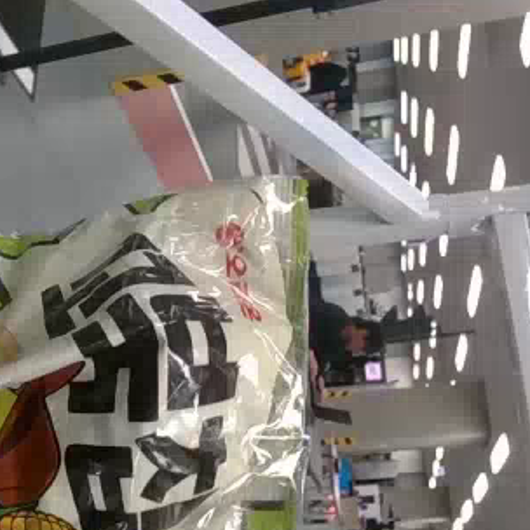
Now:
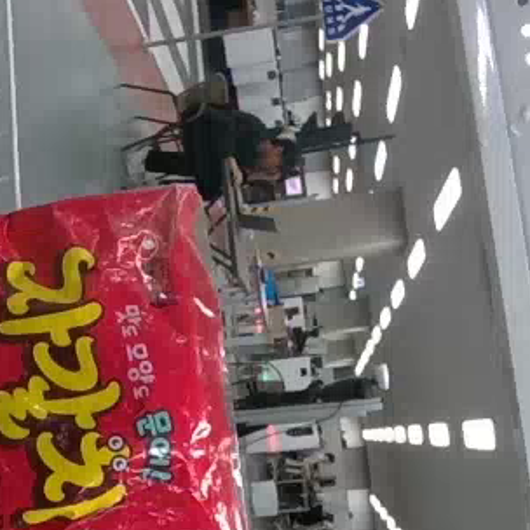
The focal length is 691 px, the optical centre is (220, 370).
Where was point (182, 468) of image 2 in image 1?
out of view
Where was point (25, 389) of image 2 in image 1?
out of view
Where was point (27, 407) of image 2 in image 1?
out of view
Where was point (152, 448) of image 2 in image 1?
out of view
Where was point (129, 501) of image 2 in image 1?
out of view
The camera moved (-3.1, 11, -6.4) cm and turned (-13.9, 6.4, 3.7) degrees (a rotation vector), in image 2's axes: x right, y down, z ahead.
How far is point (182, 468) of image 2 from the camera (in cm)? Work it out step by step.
Match in image 1: out of view, so can't triangulate
Depth by eye ≈ 29.4 cm
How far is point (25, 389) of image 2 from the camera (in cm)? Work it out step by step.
Match in image 1: out of view, so can't triangulate
Depth by eye ≈ 29.0 cm
